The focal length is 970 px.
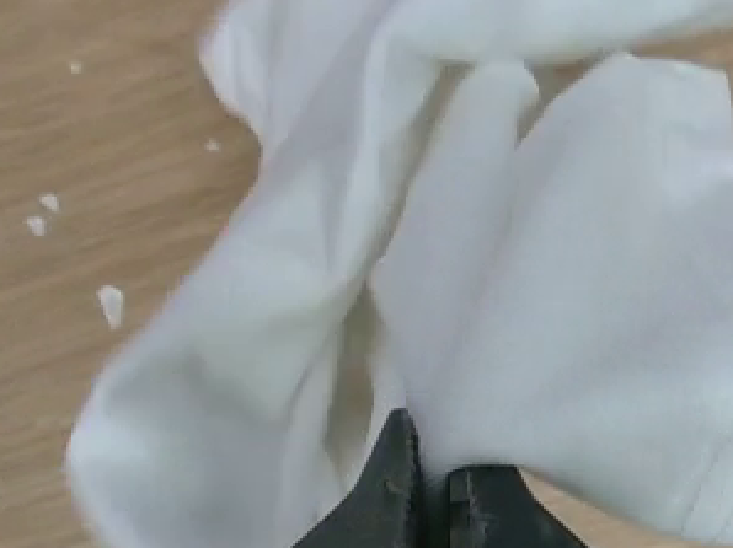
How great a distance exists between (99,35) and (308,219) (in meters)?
0.19

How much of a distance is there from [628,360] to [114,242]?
0.28 m

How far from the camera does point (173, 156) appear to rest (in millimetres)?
374

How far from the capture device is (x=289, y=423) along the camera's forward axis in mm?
232

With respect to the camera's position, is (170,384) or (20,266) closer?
(170,384)

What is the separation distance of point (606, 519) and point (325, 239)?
18.9 centimetres

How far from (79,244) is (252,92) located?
0.09 m

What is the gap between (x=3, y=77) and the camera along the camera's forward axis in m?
0.38

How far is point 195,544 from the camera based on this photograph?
0.22 meters

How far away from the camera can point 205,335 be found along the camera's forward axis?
0.755ft

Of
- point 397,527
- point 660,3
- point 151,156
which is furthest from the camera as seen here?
point 151,156

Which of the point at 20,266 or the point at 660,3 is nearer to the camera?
the point at 660,3

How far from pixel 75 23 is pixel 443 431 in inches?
11.62

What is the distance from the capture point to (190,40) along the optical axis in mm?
372

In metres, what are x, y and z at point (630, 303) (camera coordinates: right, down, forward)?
(0.039, 0.004, 0.140)

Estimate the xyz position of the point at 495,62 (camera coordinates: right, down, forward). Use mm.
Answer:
(30, -48, 220)

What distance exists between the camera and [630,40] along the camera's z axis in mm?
225

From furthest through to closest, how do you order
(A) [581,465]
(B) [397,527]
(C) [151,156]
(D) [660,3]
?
1. (C) [151,156]
2. (D) [660,3]
3. (A) [581,465]
4. (B) [397,527]

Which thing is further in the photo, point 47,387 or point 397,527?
point 47,387

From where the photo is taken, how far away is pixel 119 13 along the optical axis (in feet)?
1.23

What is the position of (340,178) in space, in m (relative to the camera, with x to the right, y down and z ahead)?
(-0.006, -0.022, 0.227)

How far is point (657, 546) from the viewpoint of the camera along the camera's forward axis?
1.150ft

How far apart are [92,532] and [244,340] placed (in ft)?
0.62
